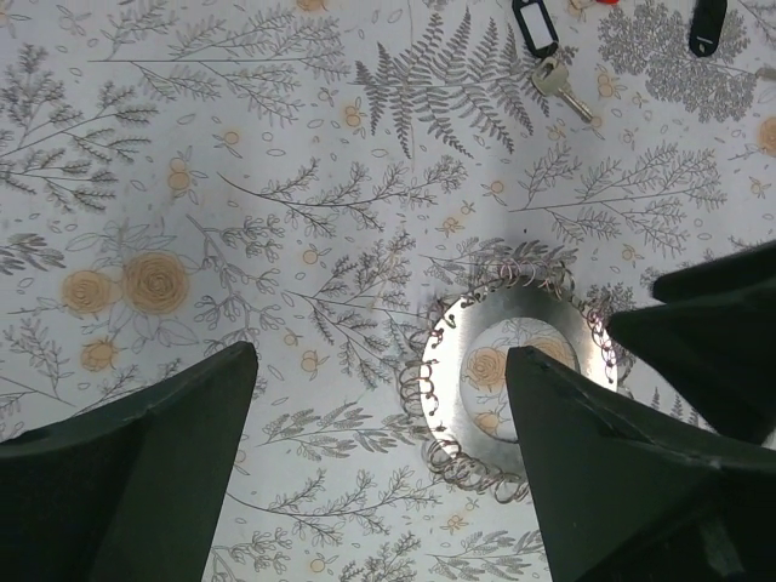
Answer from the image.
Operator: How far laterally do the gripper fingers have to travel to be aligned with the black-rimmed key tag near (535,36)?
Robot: Taken left-right from the claw, the black-rimmed key tag near (535,36) is located 104 mm to the right.
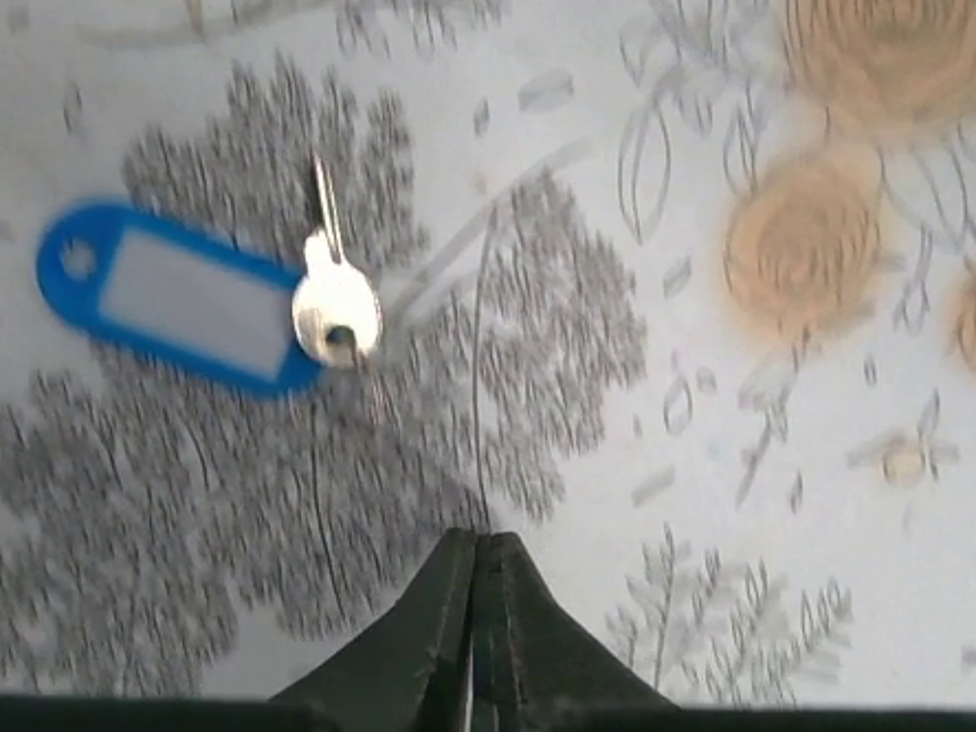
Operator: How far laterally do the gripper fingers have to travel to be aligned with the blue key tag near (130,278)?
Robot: Taken left-right from the claw, the blue key tag near (130,278) is located 55 mm to the left.
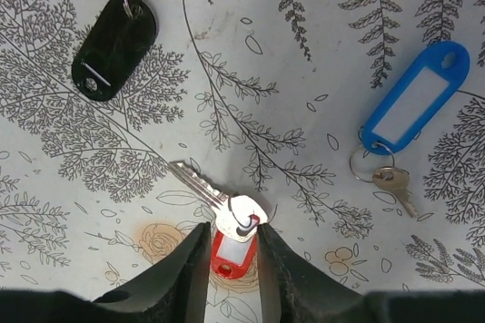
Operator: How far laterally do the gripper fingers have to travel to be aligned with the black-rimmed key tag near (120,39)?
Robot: Taken left-right from the claw, the black-rimmed key tag near (120,39) is located 45 mm to the left.
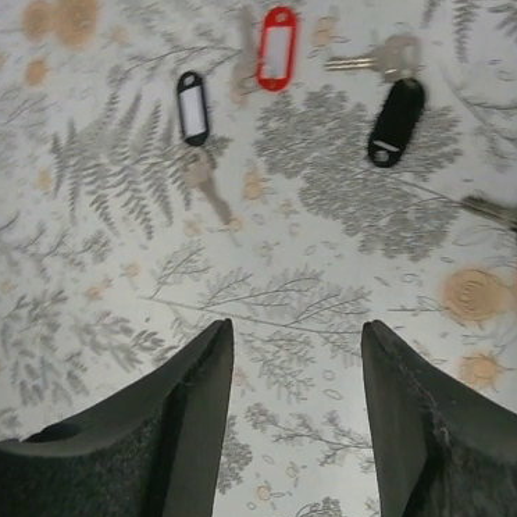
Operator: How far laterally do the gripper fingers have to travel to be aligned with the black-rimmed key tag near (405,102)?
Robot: Taken left-right from the claw, the black-rimmed key tag near (405,102) is located 55 mm to the right.
